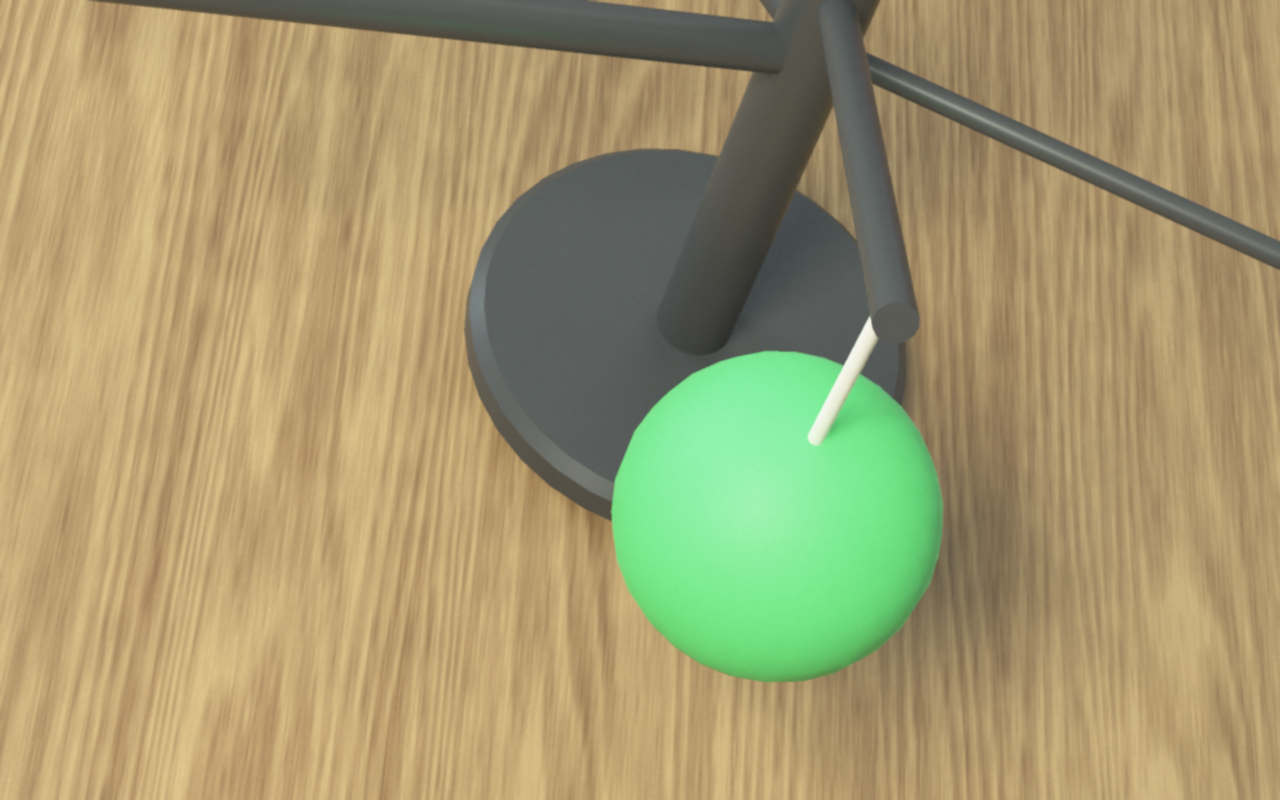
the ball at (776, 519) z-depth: 0.482 m
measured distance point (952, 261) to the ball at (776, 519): 0.233 m
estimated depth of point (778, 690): 0.623 m
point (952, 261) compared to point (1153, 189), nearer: point (1153, 189)
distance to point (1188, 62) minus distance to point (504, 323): 0.113 m
